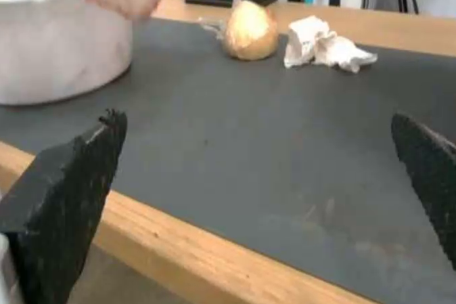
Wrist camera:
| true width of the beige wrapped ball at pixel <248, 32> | 77 millimetres |
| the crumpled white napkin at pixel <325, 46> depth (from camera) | 438 millimetres |
